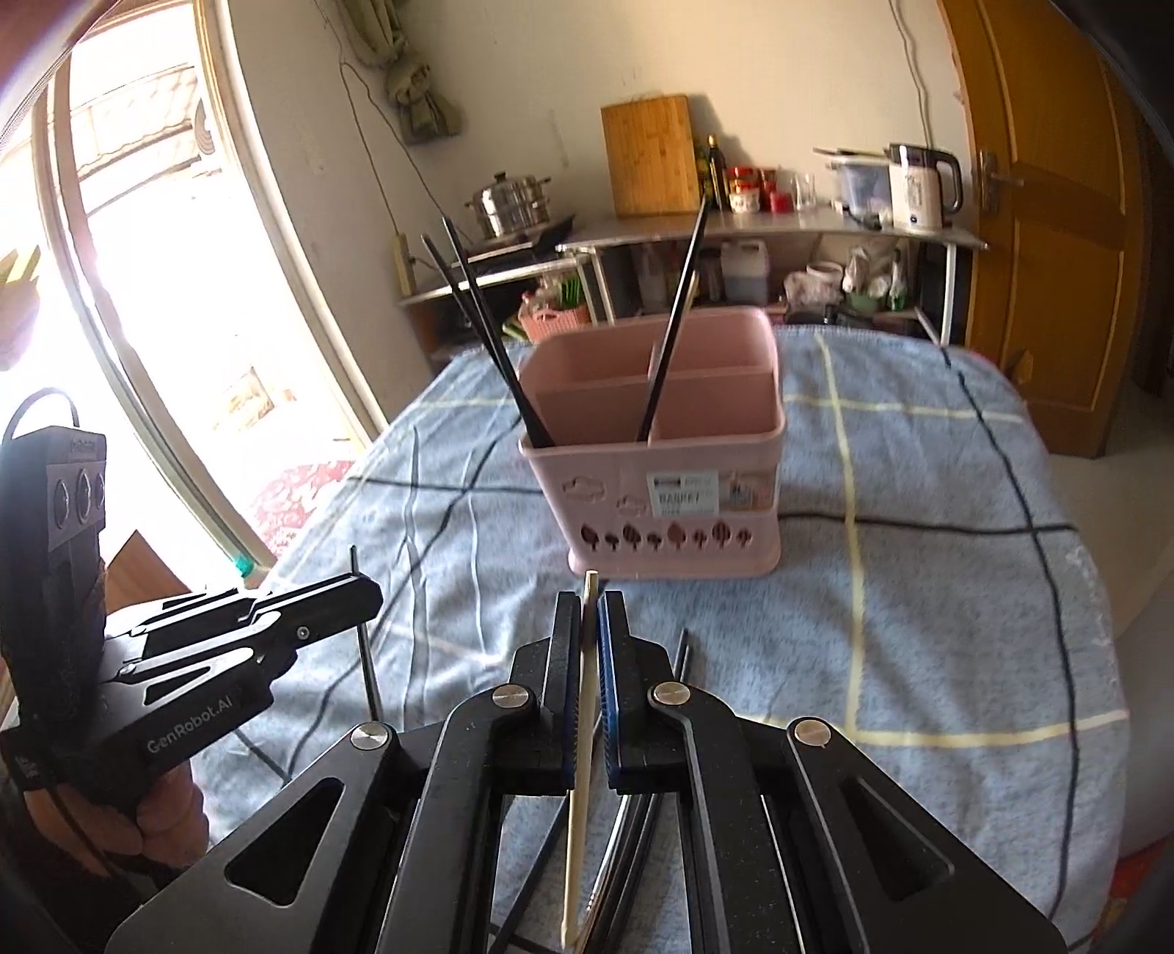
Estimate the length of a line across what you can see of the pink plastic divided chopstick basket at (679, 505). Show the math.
Real span ≈ 14.0 cm
Edge pixels: (521, 451), (781, 440)
Span in the image = √((781 - 521)² + (451 - 440)²) = 260 px
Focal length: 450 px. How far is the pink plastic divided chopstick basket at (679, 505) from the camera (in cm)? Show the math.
Depth = focal length · real span / span in the image = 450 · 14.0 / 260 = 24.2 cm
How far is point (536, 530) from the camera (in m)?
0.356
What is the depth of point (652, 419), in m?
0.250
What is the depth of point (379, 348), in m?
1.397
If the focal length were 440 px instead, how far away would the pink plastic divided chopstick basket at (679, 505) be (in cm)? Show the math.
Depth = focal length · real span / span in the image = 440 · 14.0 / 260 = 23.7 cm
